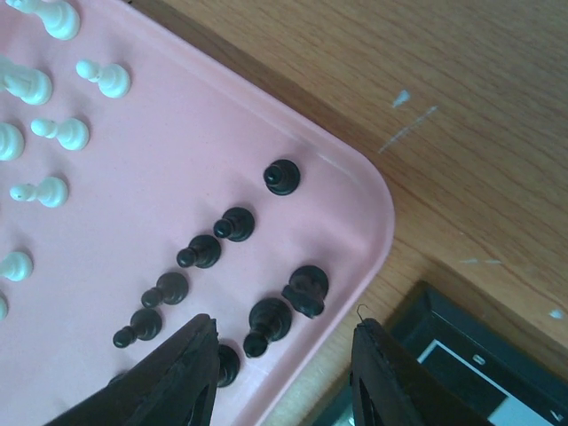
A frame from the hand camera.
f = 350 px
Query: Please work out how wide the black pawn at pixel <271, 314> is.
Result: 17 millimetres
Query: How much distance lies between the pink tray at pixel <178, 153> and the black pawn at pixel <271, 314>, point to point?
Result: 86 millimetres
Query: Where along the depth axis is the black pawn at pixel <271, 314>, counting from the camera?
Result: 152 millimetres
